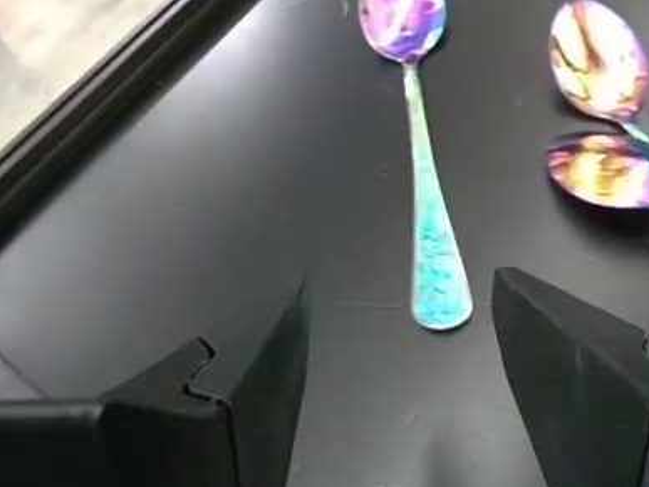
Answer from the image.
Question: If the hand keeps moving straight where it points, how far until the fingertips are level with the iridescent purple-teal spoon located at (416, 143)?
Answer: 5 inches.

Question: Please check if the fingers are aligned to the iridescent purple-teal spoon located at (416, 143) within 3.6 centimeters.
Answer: Yes.

